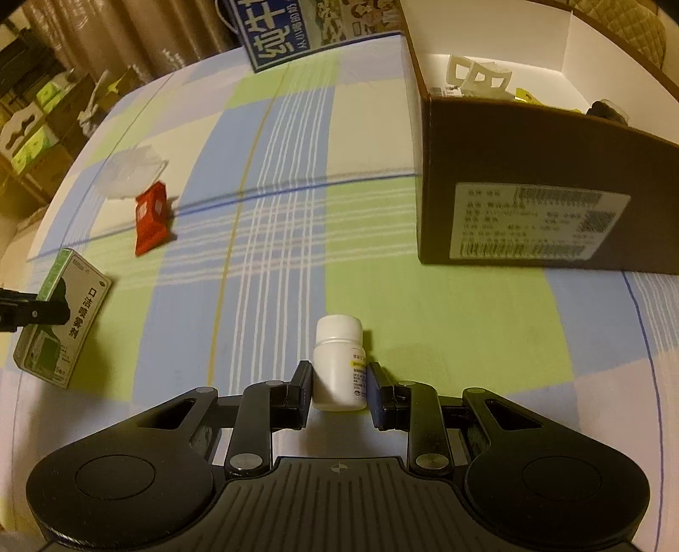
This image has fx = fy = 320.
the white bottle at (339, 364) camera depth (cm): 13
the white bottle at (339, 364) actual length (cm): 4
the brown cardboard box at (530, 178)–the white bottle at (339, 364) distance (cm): 12
